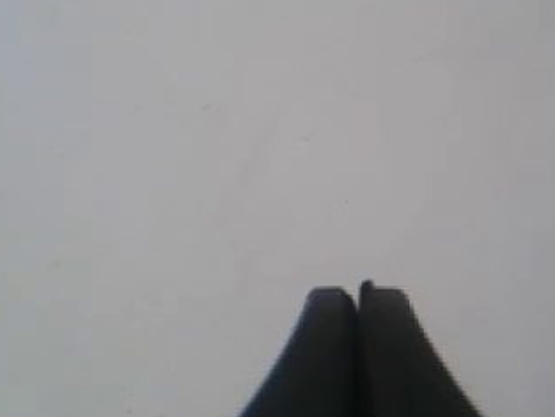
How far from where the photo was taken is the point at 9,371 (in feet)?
0.90

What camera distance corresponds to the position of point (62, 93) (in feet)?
1.16

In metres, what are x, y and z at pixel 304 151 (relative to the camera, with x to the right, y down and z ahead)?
(0.009, -0.020, 0.308)

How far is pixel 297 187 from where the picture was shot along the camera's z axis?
298mm

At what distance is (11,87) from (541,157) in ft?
0.69

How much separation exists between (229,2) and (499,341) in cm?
19.5

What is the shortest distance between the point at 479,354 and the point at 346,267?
5.0 centimetres

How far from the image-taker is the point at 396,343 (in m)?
0.10

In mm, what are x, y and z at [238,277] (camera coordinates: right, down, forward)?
(-12, 21, 279)

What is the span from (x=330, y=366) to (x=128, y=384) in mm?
178

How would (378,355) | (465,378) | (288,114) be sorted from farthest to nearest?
(288,114) → (465,378) → (378,355)

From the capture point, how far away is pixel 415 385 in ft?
0.30

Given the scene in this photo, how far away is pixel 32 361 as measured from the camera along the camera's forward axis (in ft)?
0.90

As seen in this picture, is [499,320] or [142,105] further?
[142,105]

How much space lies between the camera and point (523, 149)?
289 mm

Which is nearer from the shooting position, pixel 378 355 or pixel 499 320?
pixel 378 355

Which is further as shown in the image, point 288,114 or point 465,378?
point 288,114

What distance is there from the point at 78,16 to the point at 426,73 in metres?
0.16

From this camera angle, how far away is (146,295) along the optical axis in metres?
0.28

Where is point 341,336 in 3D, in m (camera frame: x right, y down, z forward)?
(0.007, 0.015, 0.102)

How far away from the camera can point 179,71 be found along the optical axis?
1.143 feet

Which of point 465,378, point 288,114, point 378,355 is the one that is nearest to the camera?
point 378,355
